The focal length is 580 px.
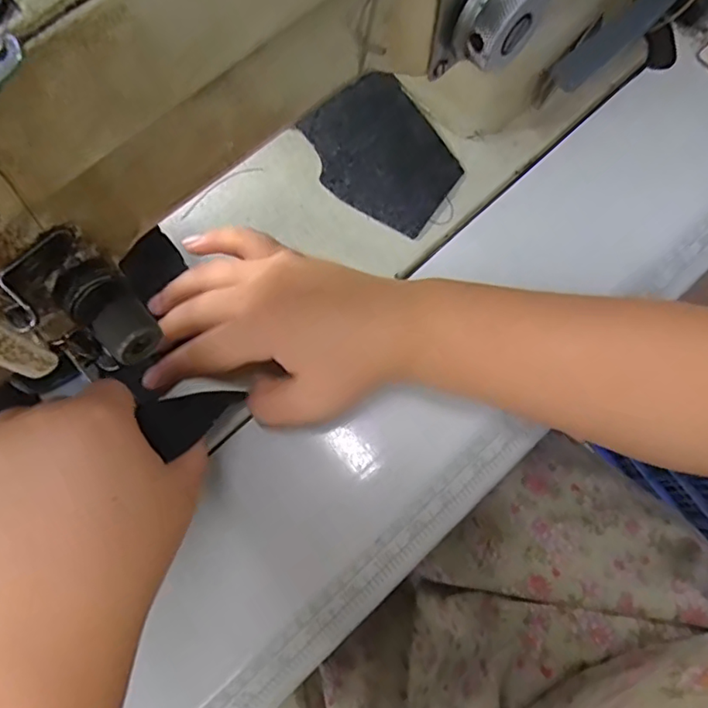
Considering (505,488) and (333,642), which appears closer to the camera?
(333,642)

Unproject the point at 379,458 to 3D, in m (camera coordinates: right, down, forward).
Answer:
(0.014, 0.059, 0.330)

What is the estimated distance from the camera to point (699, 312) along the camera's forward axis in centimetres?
28.0

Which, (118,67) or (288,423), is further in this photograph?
(288,423)

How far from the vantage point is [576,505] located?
46.2 centimetres

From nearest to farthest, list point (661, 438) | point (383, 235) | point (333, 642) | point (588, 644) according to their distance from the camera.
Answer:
point (661, 438) → point (333, 642) → point (383, 235) → point (588, 644)

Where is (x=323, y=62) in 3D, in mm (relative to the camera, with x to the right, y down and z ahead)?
(-12, -113, 224)

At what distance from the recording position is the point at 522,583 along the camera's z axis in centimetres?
43.8

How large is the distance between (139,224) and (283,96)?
73 millimetres

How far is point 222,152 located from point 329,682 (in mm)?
433

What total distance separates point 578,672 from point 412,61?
1.361 feet

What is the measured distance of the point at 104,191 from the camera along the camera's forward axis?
193 millimetres

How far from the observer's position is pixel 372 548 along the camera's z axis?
1.034 ft

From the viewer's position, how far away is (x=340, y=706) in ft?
1.501

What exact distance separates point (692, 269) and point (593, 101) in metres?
0.128

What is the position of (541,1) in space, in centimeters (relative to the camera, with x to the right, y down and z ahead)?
(7.2, -13.6, 22.3)

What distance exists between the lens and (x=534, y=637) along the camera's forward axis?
0.429 m

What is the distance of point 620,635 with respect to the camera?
416 mm

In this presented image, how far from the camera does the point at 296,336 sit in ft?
0.920

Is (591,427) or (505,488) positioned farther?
(505,488)

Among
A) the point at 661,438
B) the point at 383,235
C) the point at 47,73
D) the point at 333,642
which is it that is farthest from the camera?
the point at 383,235

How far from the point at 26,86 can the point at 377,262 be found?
0.234 meters

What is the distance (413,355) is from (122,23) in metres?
0.191
